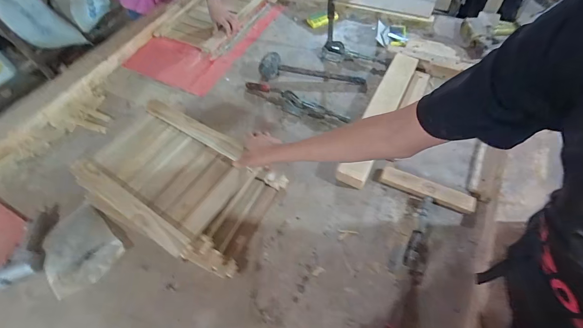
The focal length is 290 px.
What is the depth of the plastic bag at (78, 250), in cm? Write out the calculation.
Opposite edges: (47, 281), (115, 232)
Real size across the view ≈ 21.3 cm
Apparent size = sqrt((115 - 47)^2 + (281 - 232)^2) = 84 px
Distance from the camera = focal length * real size / apparent size = 290 * 21.3 / 84 = 73.5 cm
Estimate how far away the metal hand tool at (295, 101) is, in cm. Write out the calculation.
Opposite edges: (245, 83), (349, 121)
Real size across the view ≈ 37.2 cm
Apparent size = sqrt((349 - 245)^2 + (121 - 83)^2) = 111 px
Distance from the camera = focal length * real size / apparent size = 290 * 37.2 / 111 = 97.2 cm
